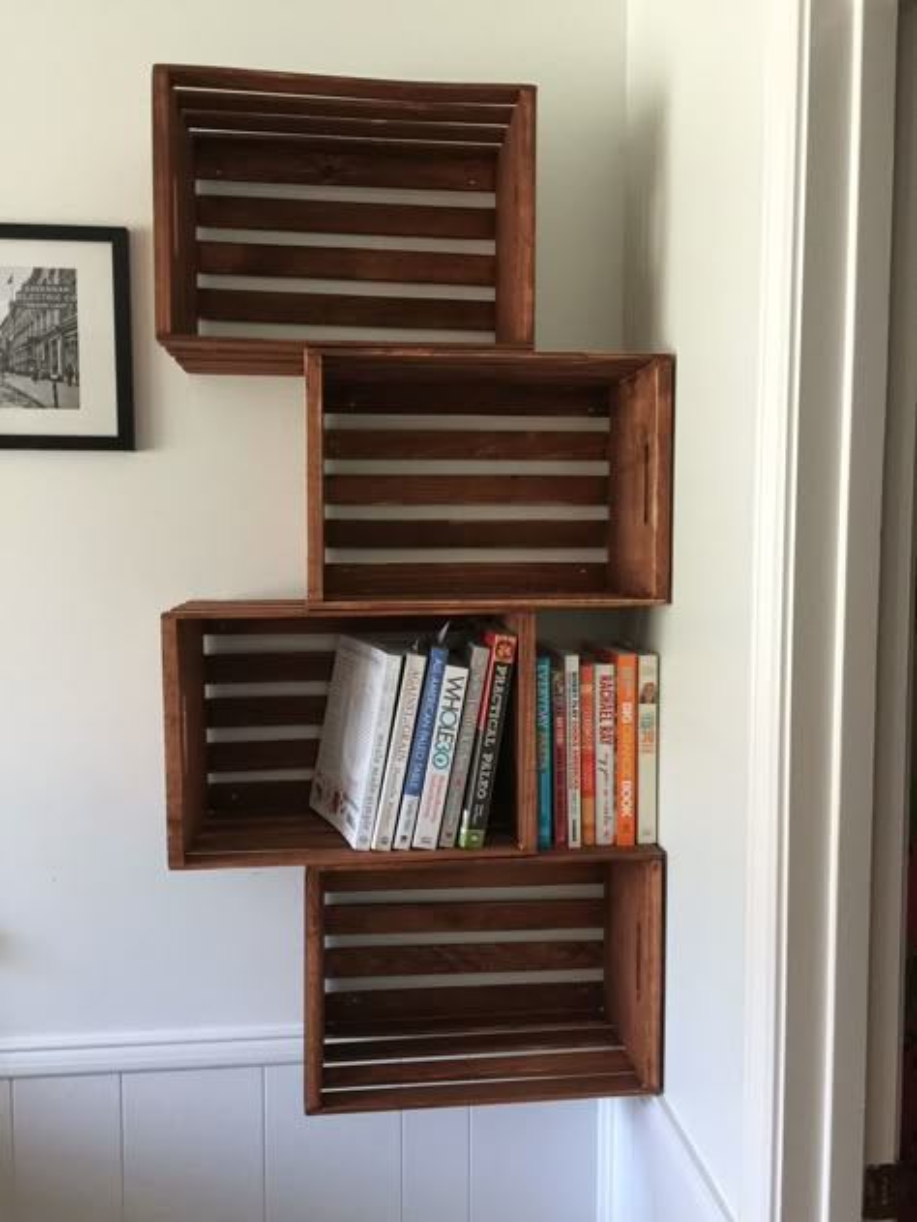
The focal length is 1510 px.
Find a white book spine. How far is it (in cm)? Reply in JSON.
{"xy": [465, 745], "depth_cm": 179.3}
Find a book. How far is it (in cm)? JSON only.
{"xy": [420, 743], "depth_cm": 177.9}
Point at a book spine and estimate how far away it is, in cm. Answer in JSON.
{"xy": [488, 741], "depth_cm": 180.1}
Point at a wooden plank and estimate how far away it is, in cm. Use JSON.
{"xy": [345, 109], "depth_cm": 180.5}
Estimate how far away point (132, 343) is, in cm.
191.6
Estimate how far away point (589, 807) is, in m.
1.85
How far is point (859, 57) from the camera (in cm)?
144.5
